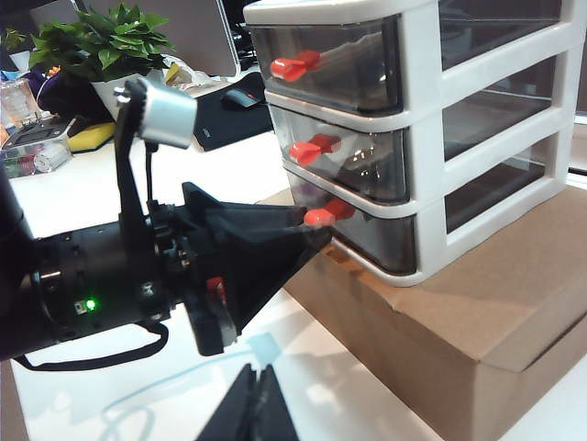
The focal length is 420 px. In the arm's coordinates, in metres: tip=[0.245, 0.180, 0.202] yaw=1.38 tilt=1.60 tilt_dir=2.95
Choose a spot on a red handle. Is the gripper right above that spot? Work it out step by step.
Red handle: pixel (288, 69)
Spot straight below the gripper: below the picture
Offset right in the picture: about 0.005 m
Offset up in the picture: about 0.182 m
Picture right, in the arm's axes = (cos(yaw), sin(yaw)) = (cos(1.38), sin(1.38)) = (0.190, 0.982)
Picture up, in the arm's axes = (-sin(yaw), cos(yaw)) = (-0.982, 0.190)
Move = offset right * picture right + offset up * picture up = 0.005 * (0.190, 0.982) + 0.182 * (-0.982, 0.190) = (-0.178, 0.039) m
New position = tip + move = (0.245, 0.180) + (-0.178, 0.039) = (0.067, 0.219) m
Distance to move = sqrt((-0.178)^2 + 0.039^2) = 0.182 m
Lined up (within 0.02 m)? 0.182 >= 0.02, so no
